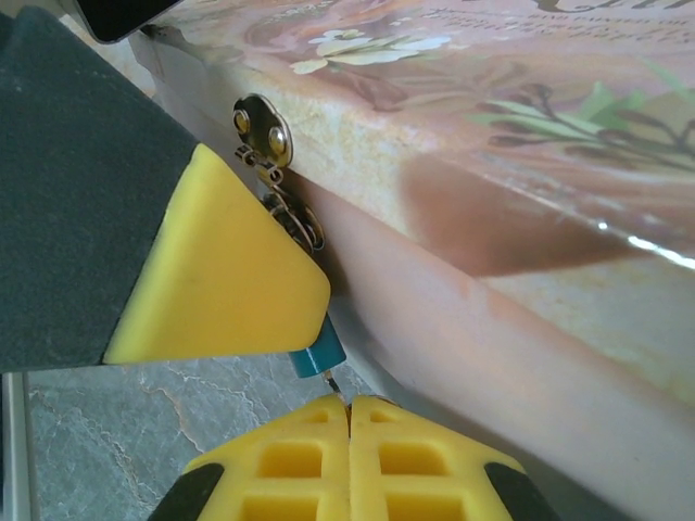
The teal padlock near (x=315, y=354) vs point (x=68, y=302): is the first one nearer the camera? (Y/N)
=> N
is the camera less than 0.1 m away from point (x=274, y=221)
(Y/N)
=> Y
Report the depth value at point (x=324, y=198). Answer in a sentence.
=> The camera is 0.084 m from point (x=324, y=198).
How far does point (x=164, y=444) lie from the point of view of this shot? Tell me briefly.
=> About 0.242 m.
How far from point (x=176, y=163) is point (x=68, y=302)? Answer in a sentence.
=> The distance is about 0.025 m.
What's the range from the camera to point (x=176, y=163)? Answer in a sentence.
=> It's 0.065 m away.
